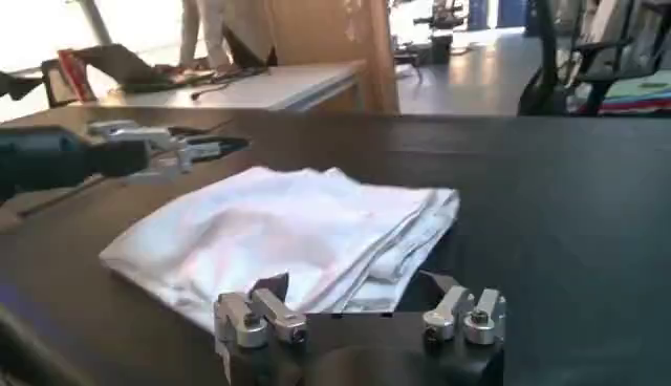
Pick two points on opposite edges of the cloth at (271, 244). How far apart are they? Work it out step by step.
Actual size ≈ 34.3 cm
Edge pixels: (103, 263), (449, 225)
Size in pixels = √((449 − 103)² + (263 − 225)²) = 348 px
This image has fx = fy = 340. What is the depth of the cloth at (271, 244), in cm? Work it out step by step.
Depth = focal length × actual size / size in pixels = 340 × 34.3 / 348 = 33.5 cm
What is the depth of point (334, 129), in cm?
63.3
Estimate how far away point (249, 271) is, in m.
0.280
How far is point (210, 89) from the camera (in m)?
1.242
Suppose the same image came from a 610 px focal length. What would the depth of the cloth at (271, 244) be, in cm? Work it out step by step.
Depth = focal length × actual size / size in pixels = 610 × 34.3 / 348 = 60.1 cm
